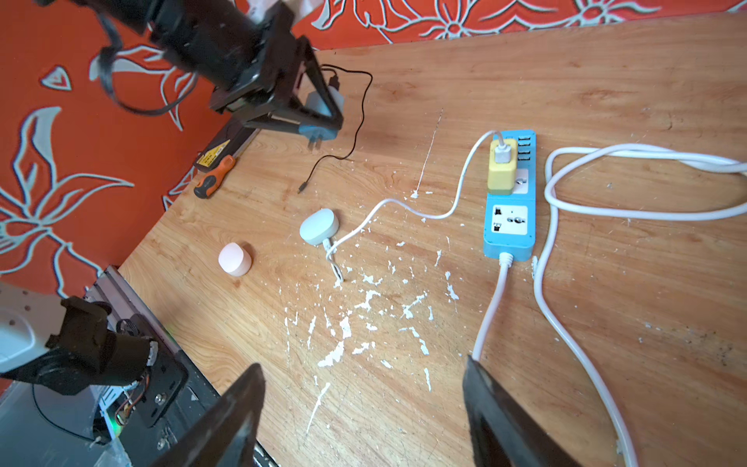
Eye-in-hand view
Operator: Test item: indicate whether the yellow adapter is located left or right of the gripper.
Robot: Right.
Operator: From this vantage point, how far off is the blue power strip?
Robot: 11.0 inches.
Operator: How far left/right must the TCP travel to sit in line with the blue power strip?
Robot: 6.0 inches to the right.
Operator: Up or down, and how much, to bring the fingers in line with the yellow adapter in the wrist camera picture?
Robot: 0.6 inches up.
